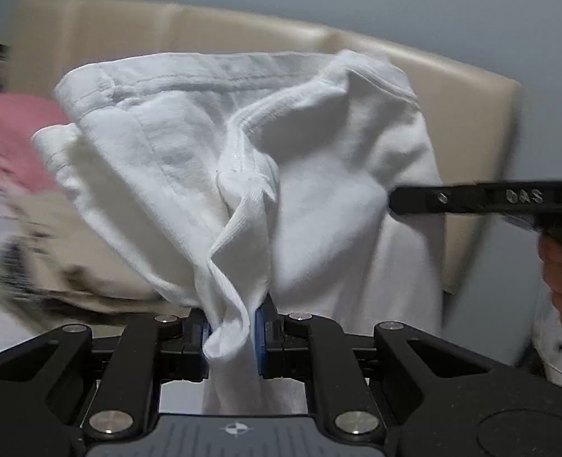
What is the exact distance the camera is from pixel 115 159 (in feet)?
0.451

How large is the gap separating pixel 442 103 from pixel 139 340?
83.7 centimetres

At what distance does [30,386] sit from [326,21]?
0.987m

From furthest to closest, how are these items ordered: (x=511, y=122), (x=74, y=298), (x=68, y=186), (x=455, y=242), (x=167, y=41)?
1. (x=167, y=41)
2. (x=455, y=242)
3. (x=511, y=122)
4. (x=74, y=298)
5. (x=68, y=186)

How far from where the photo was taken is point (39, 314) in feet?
1.461

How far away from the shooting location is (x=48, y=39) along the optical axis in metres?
1.190

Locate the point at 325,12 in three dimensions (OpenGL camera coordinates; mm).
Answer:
(115, 504, -887)

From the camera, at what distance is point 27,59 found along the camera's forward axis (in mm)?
1261

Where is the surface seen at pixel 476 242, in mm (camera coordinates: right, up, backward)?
(468, -40, -919)

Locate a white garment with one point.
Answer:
(222, 167)

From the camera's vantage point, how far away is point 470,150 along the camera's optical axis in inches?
31.12

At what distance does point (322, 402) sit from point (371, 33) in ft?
3.083

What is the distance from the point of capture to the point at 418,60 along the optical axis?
30.89 inches

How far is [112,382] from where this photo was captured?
0.235ft

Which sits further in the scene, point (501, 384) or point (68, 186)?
point (68, 186)

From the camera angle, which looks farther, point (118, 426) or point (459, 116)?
point (459, 116)

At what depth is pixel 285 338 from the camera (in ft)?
0.357

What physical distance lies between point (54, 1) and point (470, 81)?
133.3 centimetres
